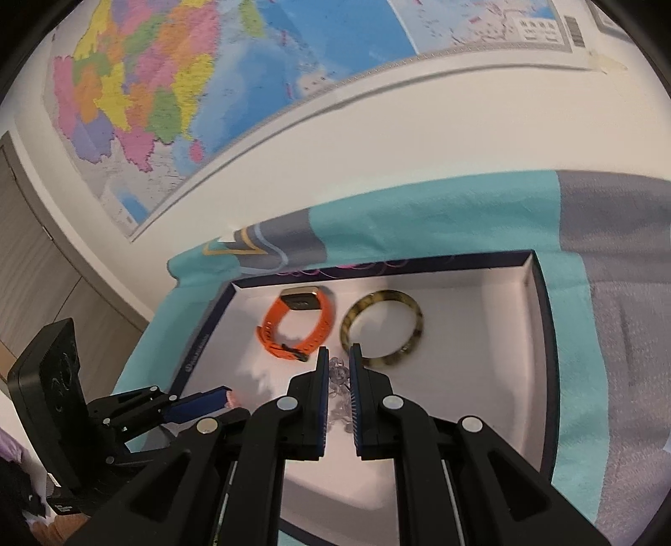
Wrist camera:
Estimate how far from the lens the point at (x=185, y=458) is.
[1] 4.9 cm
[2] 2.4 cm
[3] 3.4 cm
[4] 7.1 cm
1
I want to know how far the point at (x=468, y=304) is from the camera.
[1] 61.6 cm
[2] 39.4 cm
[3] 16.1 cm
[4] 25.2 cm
3
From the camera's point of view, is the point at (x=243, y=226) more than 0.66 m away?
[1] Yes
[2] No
2
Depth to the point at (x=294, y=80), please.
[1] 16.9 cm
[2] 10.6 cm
1
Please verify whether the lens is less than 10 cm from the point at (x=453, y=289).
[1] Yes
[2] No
2
